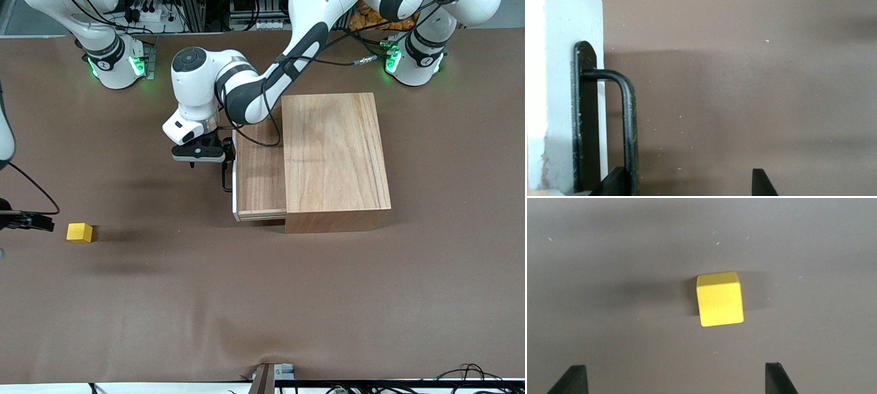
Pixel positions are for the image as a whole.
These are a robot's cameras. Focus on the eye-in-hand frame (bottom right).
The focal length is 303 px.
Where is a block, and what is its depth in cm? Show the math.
Pixel: (719, 299)
Edges: (716, 272), (722, 325)
Apparent size = √((722 − 716)² + (325 − 272)²) = 53 px
Real size ≈ 6.7 cm
Depth = focal length × real size / apparent size = 303 × 6.7 / 53 = 38.3 cm
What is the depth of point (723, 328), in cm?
41.3
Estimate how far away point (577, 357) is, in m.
0.430
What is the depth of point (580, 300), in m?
0.410
